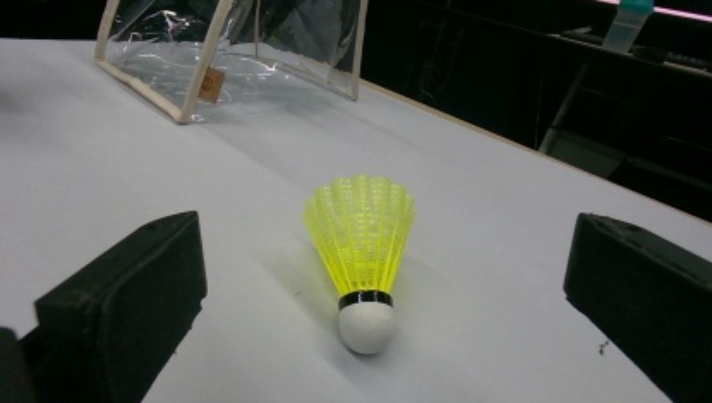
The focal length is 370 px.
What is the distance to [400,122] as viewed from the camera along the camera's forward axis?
47.0 cm

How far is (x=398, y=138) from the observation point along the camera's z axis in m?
0.423

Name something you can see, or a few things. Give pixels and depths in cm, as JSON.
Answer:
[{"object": "bottle", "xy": [630, 23], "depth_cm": 93.6}, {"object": "shuttlecock", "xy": [361, 254], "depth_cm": 18.2}]

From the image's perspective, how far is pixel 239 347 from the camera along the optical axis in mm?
167

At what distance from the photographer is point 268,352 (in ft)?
0.552

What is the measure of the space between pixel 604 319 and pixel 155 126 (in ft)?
1.187

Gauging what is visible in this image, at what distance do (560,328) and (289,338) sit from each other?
156 millimetres

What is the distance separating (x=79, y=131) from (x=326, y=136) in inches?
8.52

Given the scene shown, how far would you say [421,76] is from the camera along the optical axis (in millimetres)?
1935

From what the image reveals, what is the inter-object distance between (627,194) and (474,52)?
1.599 meters

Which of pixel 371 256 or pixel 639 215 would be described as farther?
pixel 639 215

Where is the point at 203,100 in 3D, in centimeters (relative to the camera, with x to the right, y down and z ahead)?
(-14.5, -9.6, 35.3)

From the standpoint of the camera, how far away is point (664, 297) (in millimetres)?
67

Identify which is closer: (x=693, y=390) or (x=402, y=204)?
(x=693, y=390)

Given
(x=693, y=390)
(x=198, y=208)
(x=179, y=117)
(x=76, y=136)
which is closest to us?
(x=693, y=390)

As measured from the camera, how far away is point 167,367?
0.153 meters

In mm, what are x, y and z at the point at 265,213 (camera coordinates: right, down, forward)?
(-63, 8, 257)

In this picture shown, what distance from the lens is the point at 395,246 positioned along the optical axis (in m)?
0.191
